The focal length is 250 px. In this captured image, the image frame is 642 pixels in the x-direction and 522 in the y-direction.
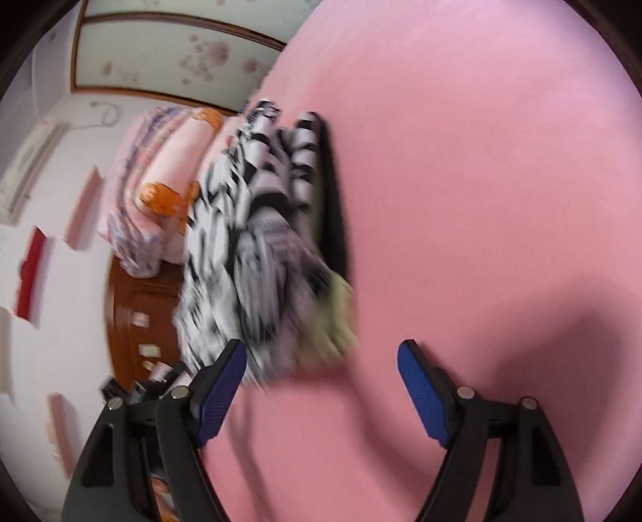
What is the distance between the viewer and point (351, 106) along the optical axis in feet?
0.81

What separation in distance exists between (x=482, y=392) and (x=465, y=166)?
12.8cm

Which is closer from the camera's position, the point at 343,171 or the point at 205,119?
the point at 343,171

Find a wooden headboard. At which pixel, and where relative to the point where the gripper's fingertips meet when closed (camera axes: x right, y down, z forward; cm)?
(137,305), offset (-85.7, 10.5, 78.1)

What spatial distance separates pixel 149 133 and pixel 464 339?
3.615 feet

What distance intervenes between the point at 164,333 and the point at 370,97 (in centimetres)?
117.1

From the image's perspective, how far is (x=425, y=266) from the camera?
0.464 ft

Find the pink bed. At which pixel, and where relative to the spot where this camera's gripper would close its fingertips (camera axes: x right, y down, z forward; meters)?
[462, 181], offset (0.085, -0.094, -0.005)

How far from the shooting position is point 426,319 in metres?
0.13

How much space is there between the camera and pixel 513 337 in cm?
8.6

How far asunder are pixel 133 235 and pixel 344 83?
0.75 meters

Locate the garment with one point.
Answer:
[261,241]

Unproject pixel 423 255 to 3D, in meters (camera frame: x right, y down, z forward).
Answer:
(0.064, -0.013, 0.144)

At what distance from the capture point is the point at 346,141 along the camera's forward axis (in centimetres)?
24.2

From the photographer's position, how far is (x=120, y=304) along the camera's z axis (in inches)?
34.19

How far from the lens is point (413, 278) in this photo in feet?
0.48

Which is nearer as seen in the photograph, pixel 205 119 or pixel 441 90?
pixel 441 90

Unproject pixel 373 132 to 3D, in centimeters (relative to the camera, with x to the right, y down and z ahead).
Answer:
(5.1, -13.8, 20.6)

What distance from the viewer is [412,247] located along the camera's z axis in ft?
0.50

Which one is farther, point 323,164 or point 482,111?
point 323,164
